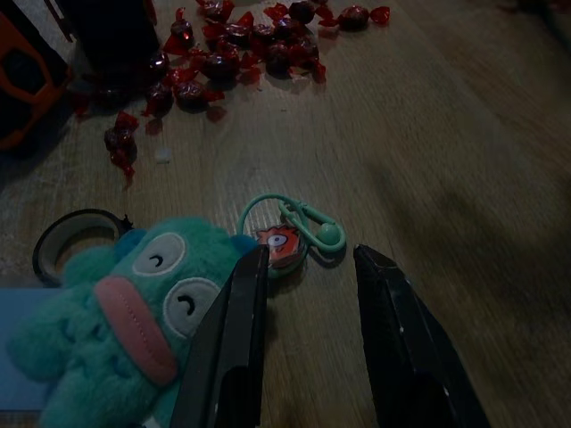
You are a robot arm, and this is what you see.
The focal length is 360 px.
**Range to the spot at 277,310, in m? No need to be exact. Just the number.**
0.18

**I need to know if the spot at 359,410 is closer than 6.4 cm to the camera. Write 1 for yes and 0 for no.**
0

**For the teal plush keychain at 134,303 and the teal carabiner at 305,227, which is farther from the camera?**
teal carabiner

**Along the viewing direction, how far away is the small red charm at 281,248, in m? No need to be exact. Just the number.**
0.18

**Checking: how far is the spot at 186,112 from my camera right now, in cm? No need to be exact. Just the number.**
25

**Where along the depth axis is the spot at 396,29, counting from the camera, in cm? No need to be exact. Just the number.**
30

